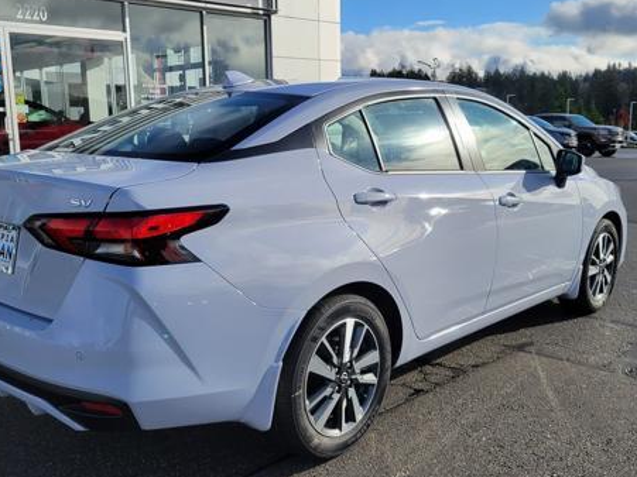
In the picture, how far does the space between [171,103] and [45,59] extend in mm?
7610

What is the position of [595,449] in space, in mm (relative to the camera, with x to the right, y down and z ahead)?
(1202, 918, 3003)

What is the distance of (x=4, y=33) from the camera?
9582 mm

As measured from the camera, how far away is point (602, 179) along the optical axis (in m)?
4.94

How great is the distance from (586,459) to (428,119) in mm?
1753

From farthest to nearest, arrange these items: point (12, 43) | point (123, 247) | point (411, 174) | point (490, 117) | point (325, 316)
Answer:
point (12, 43)
point (490, 117)
point (411, 174)
point (325, 316)
point (123, 247)

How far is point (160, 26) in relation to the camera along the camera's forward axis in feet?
37.6

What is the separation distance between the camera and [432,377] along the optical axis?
3.82 m

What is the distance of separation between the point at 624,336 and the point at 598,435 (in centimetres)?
158

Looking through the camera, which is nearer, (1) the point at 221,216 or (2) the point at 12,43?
(1) the point at 221,216

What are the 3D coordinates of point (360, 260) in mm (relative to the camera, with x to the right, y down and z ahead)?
(172, 89, 2798)

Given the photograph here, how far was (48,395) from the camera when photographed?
92.2 inches

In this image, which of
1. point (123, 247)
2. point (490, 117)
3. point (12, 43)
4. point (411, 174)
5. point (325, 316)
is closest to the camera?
point (123, 247)

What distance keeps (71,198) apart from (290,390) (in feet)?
3.54

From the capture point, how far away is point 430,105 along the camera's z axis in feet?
11.7

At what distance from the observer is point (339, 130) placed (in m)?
2.99

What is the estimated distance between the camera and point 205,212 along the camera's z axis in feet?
7.72

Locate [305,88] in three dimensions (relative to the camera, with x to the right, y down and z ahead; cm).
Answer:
(-6, -72, 326)

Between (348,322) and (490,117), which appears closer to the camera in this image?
(348,322)

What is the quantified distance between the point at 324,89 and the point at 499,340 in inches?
84.7

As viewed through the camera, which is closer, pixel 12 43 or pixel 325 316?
pixel 325 316

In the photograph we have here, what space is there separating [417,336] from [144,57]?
9468 mm

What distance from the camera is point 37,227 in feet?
7.76
